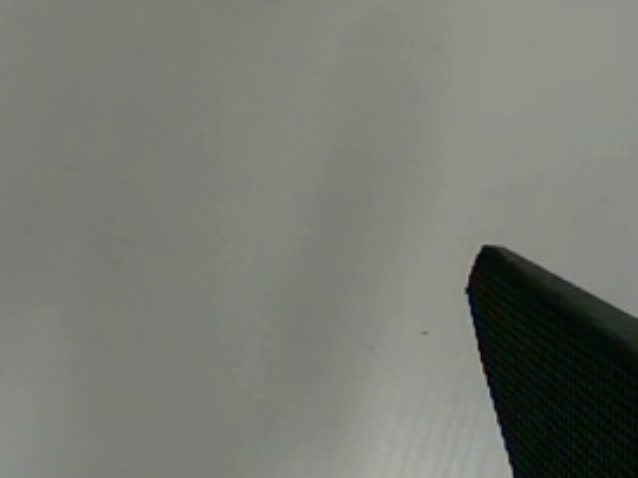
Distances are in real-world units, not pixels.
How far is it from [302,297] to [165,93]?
0.097 metres

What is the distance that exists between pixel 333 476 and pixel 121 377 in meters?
0.084

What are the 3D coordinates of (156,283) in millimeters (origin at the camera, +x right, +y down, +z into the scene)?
(-62, 17, 347)

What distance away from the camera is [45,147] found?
35.6 centimetres

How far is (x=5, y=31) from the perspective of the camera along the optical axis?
0.364 m

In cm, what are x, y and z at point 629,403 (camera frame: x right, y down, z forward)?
(3.3, 1.7, 10.4)

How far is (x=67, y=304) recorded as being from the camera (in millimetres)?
346

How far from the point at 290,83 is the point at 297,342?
100mm

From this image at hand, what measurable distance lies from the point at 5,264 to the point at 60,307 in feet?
0.090

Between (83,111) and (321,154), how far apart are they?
9.6 cm

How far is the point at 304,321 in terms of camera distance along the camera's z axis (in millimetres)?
346

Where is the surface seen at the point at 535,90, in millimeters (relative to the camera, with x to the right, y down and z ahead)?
(82, -57, 362)

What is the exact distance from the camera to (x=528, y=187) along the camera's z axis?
0.355 metres

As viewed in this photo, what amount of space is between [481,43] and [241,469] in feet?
0.607

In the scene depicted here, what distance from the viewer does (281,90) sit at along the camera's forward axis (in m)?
0.361

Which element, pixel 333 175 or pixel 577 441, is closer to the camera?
pixel 577 441

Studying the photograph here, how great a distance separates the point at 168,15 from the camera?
1.198ft

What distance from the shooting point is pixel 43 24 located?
36.4 centimetres

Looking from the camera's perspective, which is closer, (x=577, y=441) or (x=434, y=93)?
(x=577, y=441)

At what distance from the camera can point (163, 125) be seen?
0.358m
